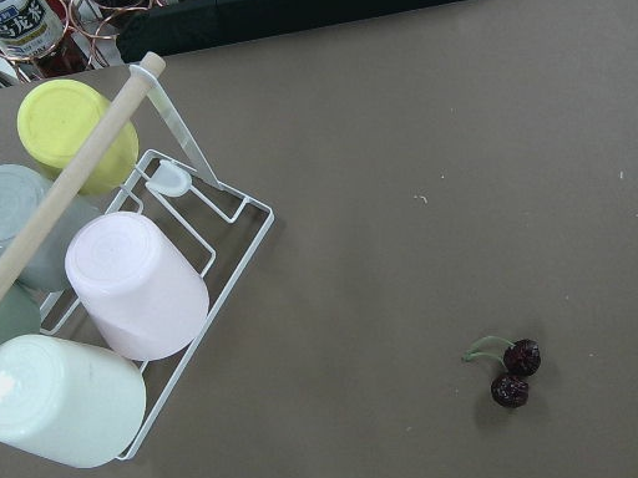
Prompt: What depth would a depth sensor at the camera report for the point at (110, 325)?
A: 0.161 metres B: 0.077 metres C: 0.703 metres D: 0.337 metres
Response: D

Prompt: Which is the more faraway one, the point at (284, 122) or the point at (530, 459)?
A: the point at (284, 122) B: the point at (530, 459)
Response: A

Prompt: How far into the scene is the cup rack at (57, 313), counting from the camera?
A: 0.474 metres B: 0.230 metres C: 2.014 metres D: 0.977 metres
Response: A

